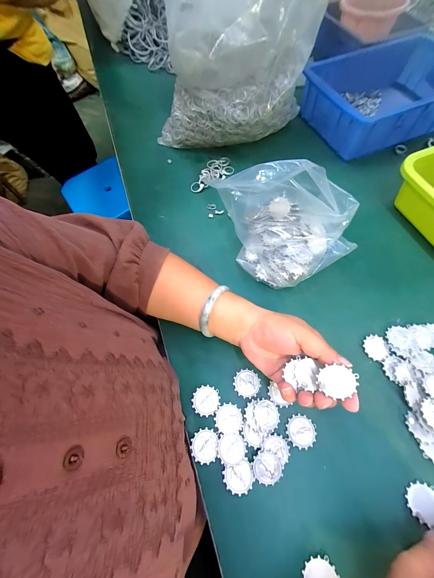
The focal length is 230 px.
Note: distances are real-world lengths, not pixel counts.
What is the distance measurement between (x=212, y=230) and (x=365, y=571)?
17.27 inches

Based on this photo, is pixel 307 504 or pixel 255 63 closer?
pixel 307 504

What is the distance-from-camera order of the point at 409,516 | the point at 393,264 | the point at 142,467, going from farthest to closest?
1. the point at 393,264
2. the point at 409,516
3. the point at 142,467

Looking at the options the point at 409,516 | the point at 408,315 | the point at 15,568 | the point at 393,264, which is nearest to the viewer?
the point at 15,568

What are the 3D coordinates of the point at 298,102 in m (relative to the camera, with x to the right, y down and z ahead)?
(0.188, -0.429, 0.524)

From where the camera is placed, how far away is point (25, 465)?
13.9 cm

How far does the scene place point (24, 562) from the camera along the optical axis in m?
0.12

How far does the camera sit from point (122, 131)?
1.751ft

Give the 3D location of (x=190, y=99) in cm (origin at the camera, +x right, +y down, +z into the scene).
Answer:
(-4.6, -32.5, 39.1)

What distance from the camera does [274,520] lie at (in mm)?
236

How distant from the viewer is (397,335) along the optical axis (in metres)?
0.30

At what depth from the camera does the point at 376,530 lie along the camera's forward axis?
0.753 feet

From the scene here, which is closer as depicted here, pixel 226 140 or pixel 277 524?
pixel 277 524

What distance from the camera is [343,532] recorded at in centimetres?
23.0

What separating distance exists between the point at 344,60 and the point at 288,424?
0.67 m

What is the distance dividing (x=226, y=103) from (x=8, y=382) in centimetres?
46.2

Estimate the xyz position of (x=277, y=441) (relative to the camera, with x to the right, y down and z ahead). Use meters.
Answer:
(0.069, 0.175, 0.261)

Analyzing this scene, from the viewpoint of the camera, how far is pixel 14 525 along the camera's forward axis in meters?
0.13

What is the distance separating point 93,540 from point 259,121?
0.53 m

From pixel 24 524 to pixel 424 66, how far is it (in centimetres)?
91.0

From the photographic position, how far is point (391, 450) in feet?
0.85

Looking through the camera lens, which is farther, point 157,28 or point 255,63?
point 157,28

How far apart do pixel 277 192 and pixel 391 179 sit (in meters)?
0.28
